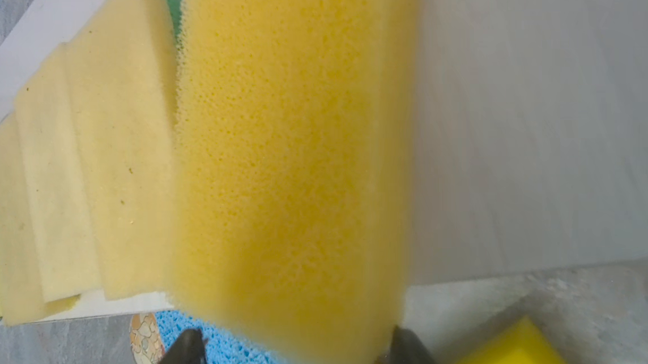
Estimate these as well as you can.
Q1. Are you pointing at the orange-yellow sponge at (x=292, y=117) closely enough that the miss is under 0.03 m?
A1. No

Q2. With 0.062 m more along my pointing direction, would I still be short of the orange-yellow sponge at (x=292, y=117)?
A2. No

